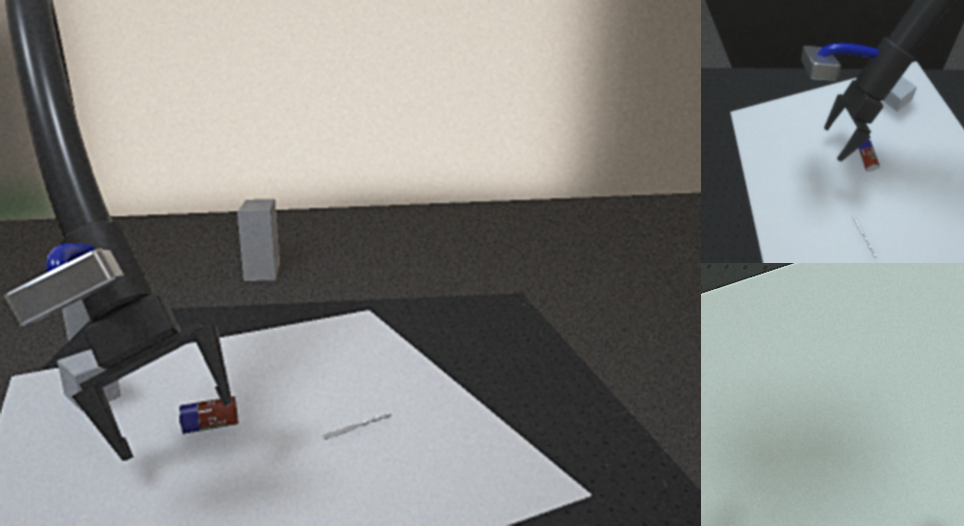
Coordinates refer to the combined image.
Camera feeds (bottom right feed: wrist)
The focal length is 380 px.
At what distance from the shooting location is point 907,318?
181 mm

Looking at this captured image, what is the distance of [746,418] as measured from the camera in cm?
20.3

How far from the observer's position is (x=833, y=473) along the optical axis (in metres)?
0.17

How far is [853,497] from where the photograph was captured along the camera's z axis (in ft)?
0.53

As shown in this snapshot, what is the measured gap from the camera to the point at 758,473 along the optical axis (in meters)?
0.19
